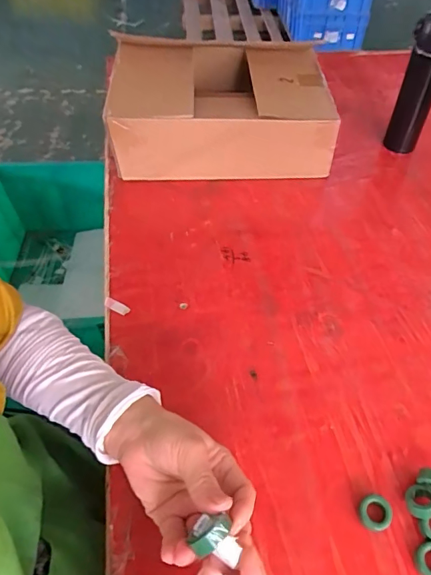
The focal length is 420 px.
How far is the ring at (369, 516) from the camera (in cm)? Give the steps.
Edges: (375, 493), (375, 531)
Physical size ≈ 3.6 cm
Size in pixels = 531 - 493 = 38 px
Distance = focal length * physical size / size in pixels = 420 * 3.6 / 38 = 39.8 cm
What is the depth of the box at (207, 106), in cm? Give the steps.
Edges: (103, 112), (339, 114)
Physical size ≈ 40.4 cm
Size in pixels = sqrt((339 - 103)^2 + (114 - 112)^2) = 236 px
Distance = focal length * physical size / size in pixels = 420 * 40.4 / 236 = 71.9 cm
